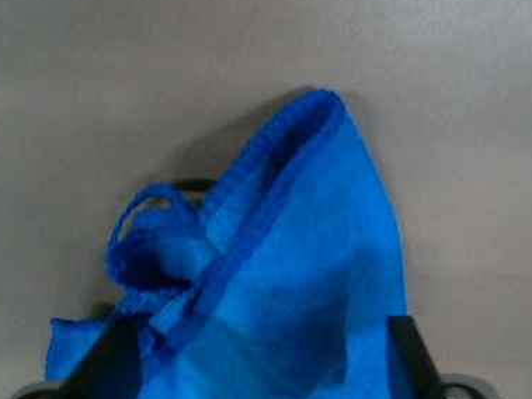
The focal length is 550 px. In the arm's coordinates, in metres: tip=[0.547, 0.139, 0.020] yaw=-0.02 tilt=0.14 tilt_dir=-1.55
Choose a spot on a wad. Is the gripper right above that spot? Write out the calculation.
Wad: at (280, 235)
Going straight down, the gripper lands at: (262, 336)
Offset right in the picture: about 0.006 m
Offset up in the picture: about 0.038 m
Picture right, in the arm's axes = (cos(yaw), sin(yaw)) = (cos(-0.02), sin(-0.02)) = (1.000, -0.020)
Picture up, in the arm's axes = (-sin(yaw), cos(yaw)) = (0.020, 1.000)
Move = offset right * picture right + offset up * picture up = 0.006 * (1.000, -0.020) + 0.038 * (0.020, 1.000) = (0.007, 0.038) m
Target = tip + move = (0.547, 0.139) + (0.007, 0.038) = (0.554, 0.177) m
Length of the move = sqrt(0.007^2 + 0.038^2) = 0.039 m
Lined up (within 0.02 m)? 0.039 >= 0.02, so no
